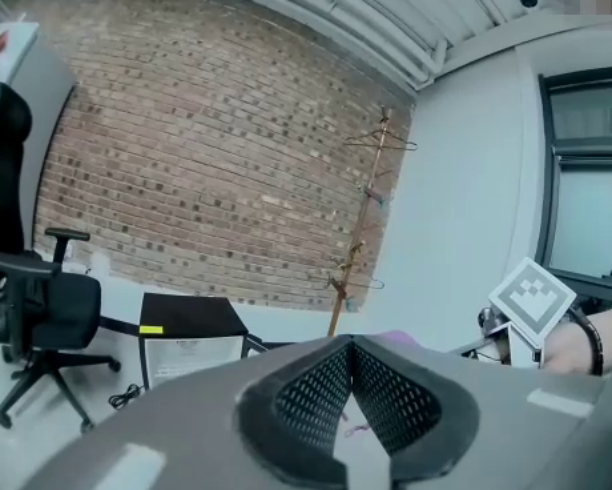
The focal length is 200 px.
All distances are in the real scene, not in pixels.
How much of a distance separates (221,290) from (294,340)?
0.667m

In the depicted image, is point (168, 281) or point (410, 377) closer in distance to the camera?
point (410, 377)

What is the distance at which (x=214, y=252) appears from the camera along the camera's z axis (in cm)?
128.5

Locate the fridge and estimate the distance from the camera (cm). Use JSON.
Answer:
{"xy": [190, 336], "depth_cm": 69.4}

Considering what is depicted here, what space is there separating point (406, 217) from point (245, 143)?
130.4 centimetres

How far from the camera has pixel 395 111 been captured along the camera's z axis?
4.959 ft

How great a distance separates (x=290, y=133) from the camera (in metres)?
1.295

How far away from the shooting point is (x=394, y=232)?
5.161ft

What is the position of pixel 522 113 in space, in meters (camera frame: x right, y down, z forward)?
(1.251, -0.815, 0.635)

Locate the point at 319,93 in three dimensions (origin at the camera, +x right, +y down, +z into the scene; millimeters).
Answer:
(58, -1126, 1295)

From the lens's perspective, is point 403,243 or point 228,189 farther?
point 403,243

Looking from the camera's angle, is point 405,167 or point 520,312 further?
point 405,167

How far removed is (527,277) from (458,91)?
193.2 centimetres

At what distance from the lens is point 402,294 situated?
1366 millimetres

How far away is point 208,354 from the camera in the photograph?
0.899m

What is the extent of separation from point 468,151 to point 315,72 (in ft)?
4.161

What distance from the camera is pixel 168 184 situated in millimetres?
1129

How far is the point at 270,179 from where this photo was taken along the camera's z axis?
1316 millimetres
